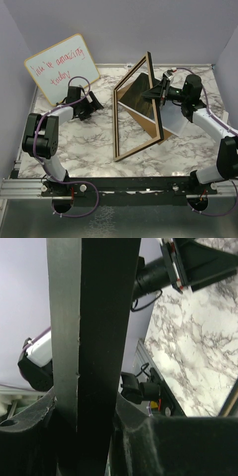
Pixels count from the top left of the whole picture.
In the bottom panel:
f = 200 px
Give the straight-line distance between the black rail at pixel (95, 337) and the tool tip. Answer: ~8.4 cm
